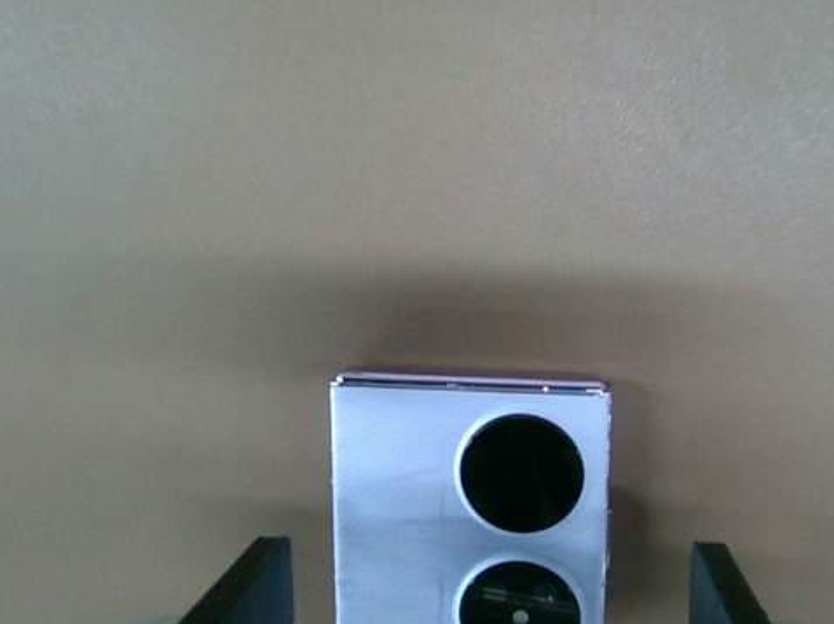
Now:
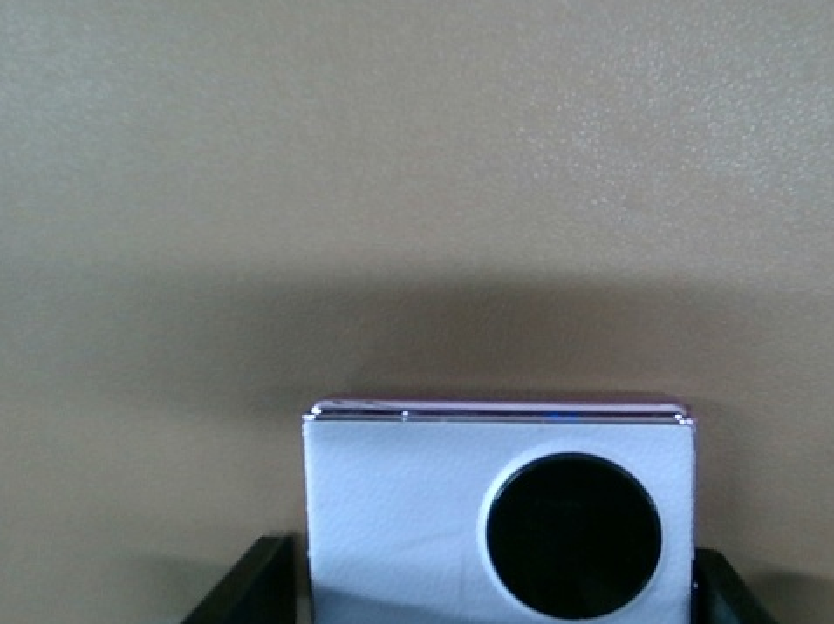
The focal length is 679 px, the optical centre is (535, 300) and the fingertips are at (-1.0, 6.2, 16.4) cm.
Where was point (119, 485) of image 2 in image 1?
[182, 436]
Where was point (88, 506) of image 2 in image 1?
[157, 452]
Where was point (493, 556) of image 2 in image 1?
[465, 486]
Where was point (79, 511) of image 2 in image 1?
[150, 456]
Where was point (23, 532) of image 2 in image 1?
[107, 472]
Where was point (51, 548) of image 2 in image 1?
[128, 483]
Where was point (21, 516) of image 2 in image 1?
[106, 460]
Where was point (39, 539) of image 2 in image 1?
[119, 477]
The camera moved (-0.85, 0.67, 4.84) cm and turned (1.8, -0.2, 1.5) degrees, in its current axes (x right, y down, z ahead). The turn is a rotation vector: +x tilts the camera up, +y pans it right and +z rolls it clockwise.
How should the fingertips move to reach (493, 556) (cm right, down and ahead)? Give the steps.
In image 1: (465, 486)
Lens distortion: small
With the camera's turn undone = (465, 486) rotated by (-1.8, 0.2, -1.5) degrees = (472, 511)
Parallax in y = 511 - 556 = -45 px
Pixels from centre = 511 - 300 = 211 px
Depth = (focal length * move down - pixels from centre * move ahead) / parallax = (679 * 0.67 - 211 * 4.84) / (-45) = (454.93 - 1021.24) / (-45) = -566.31 / (-45) = 12.6 cm
Right of the camera = (x - centre x) * depth / focal length = (493 - 535) * 12.6 / 679 = -0.8 cm
Down from the camera = (y - centre y) * depth / focal length = (556 - 300) * 12.6 / 679 = 4.8 cm
Offset = (right, down, depth) - fingertips = (-0.8, 4.8, 12.6) - (-1.0, 6.2, 16.4) = (0.2, -1.4, -3.8) cm
Between the fingers? maybe
